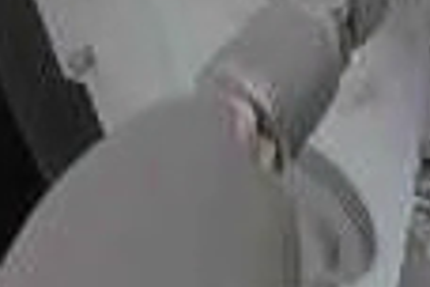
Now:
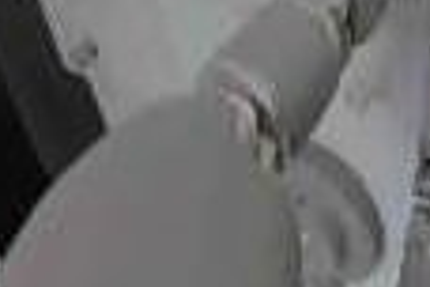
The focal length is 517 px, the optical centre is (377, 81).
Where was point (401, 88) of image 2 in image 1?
[395, 93]
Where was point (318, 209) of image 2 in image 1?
[310, 214]
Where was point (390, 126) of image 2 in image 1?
[383, 131]
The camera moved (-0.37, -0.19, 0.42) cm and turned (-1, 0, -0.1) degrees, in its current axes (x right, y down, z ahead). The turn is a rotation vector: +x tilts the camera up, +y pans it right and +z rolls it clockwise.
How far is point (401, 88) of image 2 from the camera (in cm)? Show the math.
Same point in image 1: (395, 93)
Lens distortion: small
Without the rotation = (395, 93) rotated by (1, 0, 0.1) degrees = (395, 84)
Parallax in x = 395 - 401 = -6 px, too small to triangulate
Estimated depth ≈ 17.4 cm
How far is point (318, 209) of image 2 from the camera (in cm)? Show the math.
Same point in image 1: (310, 214)
Lens distortion: too large to triangulate
Estimated depth ≈ 20.9 cm
